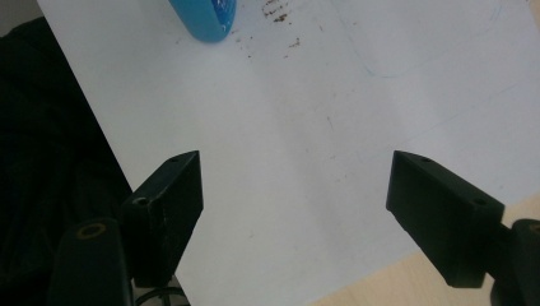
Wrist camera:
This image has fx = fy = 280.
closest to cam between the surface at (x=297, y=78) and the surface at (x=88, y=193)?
The surface at (x=297, y=78)
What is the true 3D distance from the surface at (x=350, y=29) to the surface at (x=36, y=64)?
438 mm
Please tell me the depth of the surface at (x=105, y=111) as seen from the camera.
311 mm
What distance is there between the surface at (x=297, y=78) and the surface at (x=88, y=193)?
363 mm
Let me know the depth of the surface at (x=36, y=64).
397 mm
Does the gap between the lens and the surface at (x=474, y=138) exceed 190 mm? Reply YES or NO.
YES
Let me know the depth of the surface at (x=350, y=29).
312 mm
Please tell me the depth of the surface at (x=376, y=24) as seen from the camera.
312 mm
